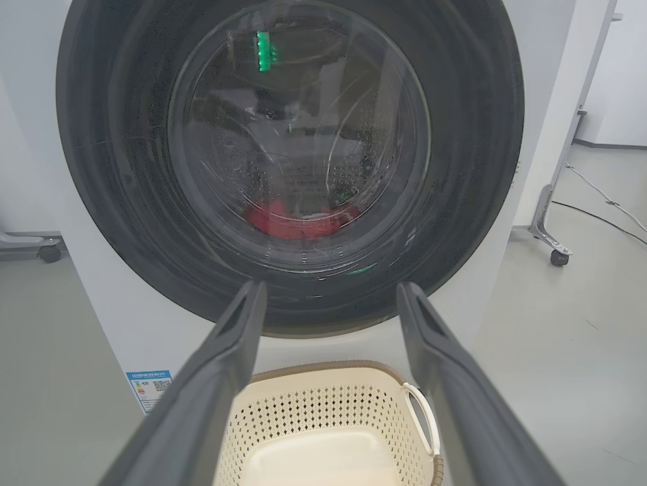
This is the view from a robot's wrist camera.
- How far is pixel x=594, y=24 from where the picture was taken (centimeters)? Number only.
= 83.0
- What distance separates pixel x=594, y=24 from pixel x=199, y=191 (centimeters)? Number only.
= 112.3
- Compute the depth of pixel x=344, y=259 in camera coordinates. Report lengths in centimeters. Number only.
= 44.8
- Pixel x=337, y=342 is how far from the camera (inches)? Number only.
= 20.2
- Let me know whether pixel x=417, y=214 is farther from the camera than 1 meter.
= No.
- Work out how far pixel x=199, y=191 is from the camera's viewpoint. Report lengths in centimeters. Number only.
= 40.3
